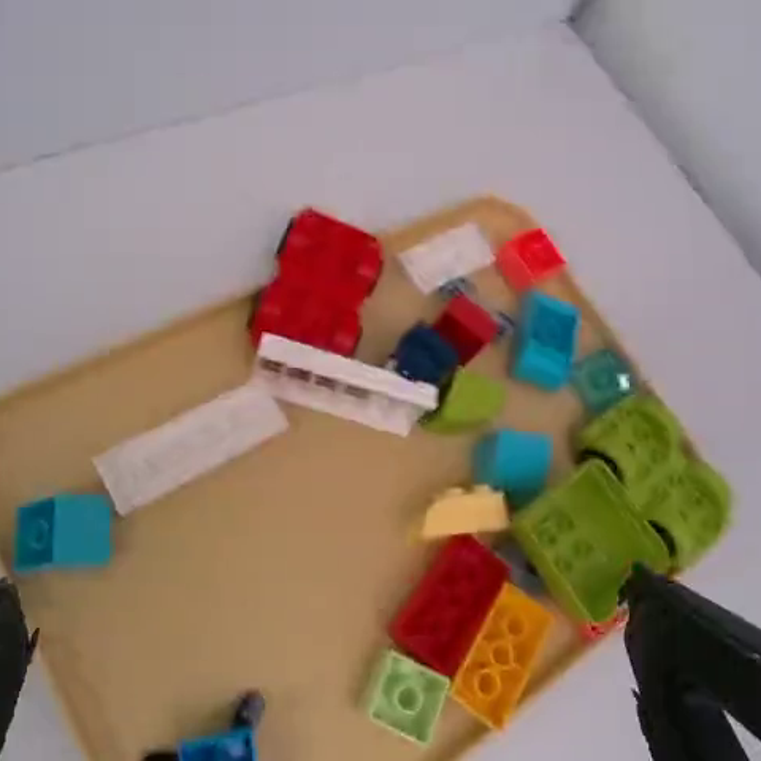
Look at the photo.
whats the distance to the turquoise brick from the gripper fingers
22.3 centimeters.
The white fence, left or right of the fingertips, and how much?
1.1 centimeters to the right.
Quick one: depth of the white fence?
33.8 centimeters.
